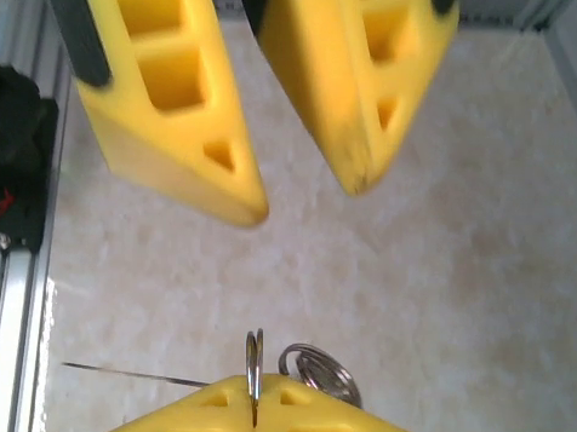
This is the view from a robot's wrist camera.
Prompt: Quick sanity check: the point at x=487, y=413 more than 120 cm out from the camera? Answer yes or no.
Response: no

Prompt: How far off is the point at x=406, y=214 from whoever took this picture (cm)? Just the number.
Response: 59.2

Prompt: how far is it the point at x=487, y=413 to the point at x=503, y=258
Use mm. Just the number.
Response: 183

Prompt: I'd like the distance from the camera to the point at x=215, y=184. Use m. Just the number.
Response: 0.084

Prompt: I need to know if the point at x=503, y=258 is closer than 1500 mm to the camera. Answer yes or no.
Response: yes

